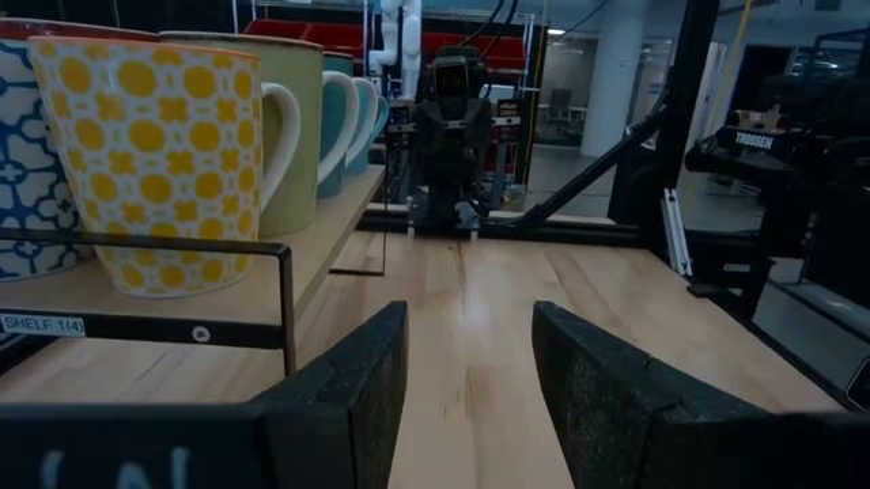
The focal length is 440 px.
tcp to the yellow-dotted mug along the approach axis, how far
0.080 m or so.
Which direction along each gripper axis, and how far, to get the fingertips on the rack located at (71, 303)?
It's 0.173 m to the left, 0.033 m down and 0.076 m forward in the gripper's frame.
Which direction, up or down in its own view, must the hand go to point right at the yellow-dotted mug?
Up, in its own frame.
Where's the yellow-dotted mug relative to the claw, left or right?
I'm going with left.
